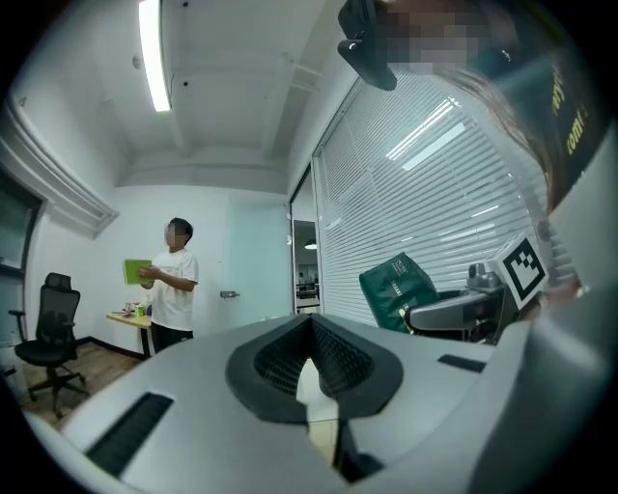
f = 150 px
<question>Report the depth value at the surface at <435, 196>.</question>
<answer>About 0.394 m.</answer>
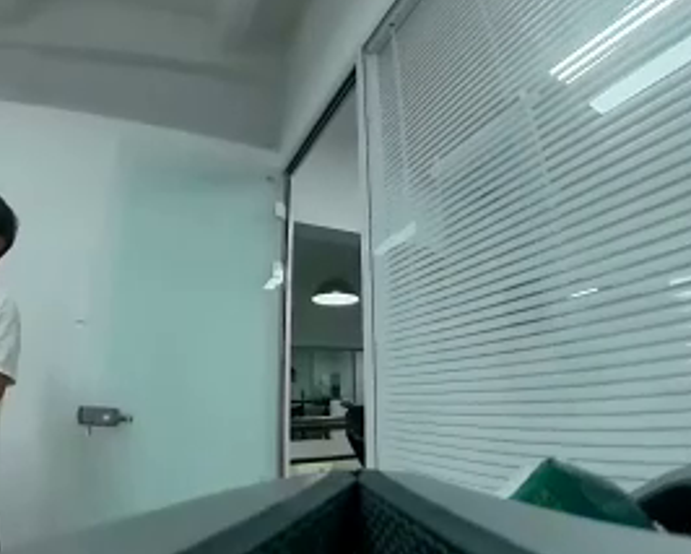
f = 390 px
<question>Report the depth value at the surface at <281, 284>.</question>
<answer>About 2.047 m.</answer>
